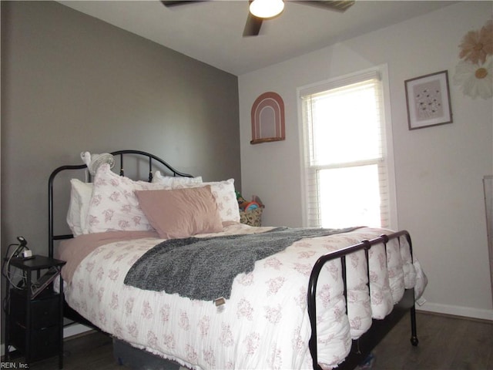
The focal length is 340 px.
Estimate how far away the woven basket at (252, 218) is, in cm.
348.6
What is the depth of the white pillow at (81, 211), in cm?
226.4
